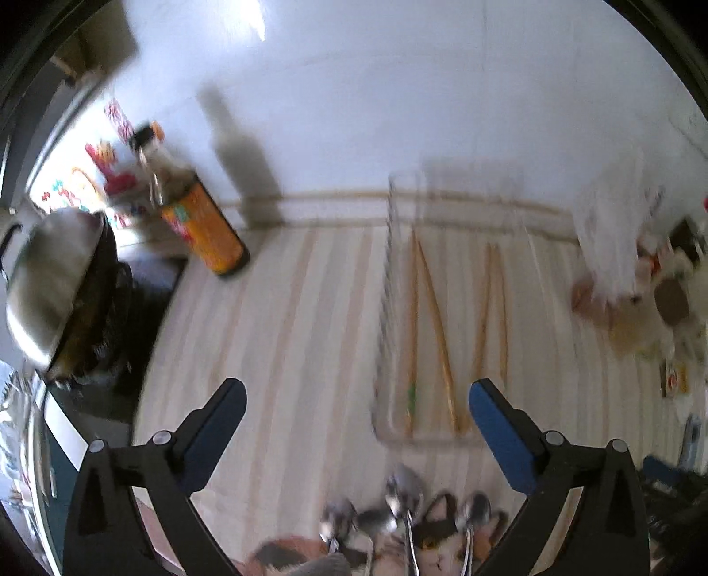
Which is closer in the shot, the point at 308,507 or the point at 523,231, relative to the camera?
the point at 308,507

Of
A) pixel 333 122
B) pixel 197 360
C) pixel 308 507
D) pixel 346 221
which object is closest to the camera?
pixel 308 507

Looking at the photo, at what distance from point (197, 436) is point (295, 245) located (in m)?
0.324

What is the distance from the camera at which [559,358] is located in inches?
9.81

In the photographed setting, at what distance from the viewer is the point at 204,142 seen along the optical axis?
0.269 metres

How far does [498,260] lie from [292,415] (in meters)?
0.306

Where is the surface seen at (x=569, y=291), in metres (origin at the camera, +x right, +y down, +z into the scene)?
(0.279, -0.013, 0.275)

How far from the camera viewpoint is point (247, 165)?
0.307 meters

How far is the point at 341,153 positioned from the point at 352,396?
26.9 cm

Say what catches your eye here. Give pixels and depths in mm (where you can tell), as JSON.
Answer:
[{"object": "striped desk", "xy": [288, 332], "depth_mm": 309}, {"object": "clear tray", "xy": [385, 310]}]

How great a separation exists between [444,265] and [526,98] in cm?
22.0

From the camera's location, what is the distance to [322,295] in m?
0.325

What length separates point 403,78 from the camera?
0.609 feet

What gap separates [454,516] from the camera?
0.195m

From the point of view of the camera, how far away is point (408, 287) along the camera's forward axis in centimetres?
31.1

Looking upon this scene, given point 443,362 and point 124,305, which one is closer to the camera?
point 443,362

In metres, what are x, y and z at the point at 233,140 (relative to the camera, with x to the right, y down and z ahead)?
(-0.149, -0.198, 0.268)

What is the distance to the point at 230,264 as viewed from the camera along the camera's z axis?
13.37 inches
